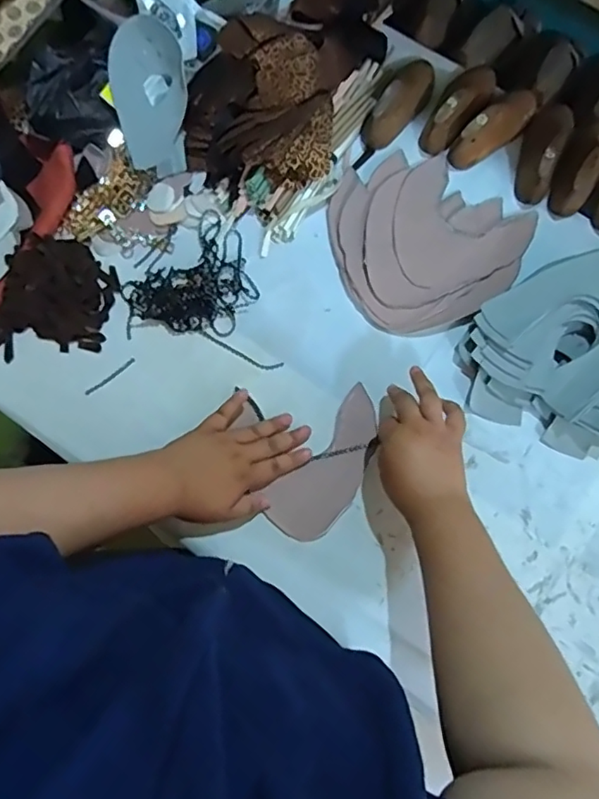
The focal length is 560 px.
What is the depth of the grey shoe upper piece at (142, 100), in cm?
66.1
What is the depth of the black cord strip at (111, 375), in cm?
64.8
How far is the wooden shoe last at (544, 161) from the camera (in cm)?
68.5
